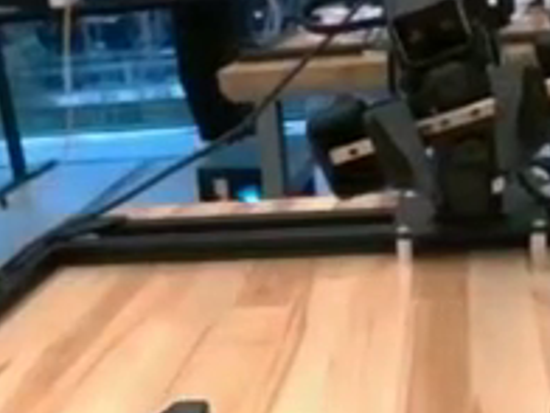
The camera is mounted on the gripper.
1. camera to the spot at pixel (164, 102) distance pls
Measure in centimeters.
~400.4 centimeters
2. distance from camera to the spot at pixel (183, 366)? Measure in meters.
~0.569 meters
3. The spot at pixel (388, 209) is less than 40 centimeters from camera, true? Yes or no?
no
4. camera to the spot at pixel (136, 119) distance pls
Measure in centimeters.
~404.0 centimeters
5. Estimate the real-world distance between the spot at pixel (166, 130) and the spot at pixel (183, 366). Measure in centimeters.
~351.4 centimeters
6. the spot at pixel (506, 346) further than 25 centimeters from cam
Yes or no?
yes
